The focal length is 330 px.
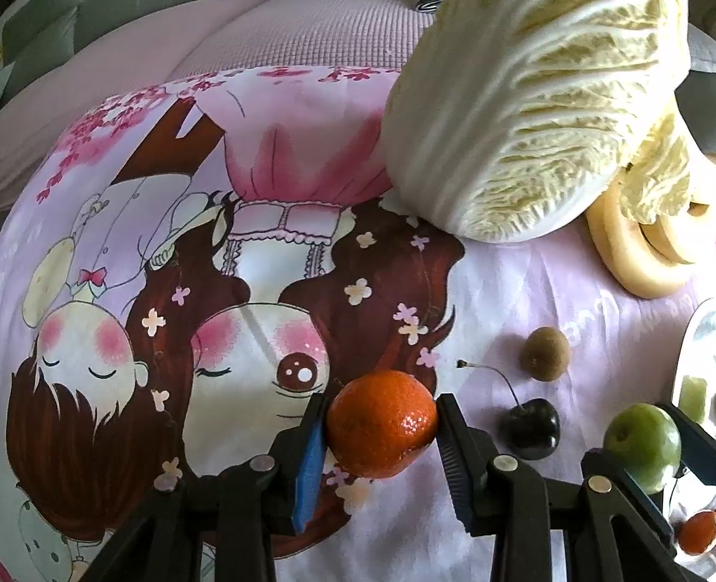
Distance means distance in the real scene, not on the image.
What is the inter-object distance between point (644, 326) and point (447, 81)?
0.203m

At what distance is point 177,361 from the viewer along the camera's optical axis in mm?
146

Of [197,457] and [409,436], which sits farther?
[197,457]

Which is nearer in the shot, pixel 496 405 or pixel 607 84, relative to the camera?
pixel 607 84

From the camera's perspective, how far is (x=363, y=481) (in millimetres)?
127

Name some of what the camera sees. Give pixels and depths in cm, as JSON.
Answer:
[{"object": "orange mandarin", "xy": [383, 423], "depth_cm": 9.5}, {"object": "printed cloth", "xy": [487, 295], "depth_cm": 16.4}]

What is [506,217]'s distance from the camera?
136 mm

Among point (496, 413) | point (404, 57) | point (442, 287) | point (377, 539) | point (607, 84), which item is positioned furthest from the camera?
point (404, 57)

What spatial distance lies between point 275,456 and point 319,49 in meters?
0.391

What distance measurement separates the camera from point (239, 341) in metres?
0.151

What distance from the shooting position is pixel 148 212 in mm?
173

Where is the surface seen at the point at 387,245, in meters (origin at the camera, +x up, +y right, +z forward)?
(0.025, 0.016, 0.175)

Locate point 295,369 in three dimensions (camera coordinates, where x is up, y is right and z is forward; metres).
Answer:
(-0.036, -0.030, 0.148)

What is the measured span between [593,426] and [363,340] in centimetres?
13.8

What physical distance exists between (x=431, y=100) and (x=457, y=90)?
0.52 inches

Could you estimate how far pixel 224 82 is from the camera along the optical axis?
25.0cm

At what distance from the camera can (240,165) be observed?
0.640ft

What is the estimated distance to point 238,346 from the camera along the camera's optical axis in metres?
0.150
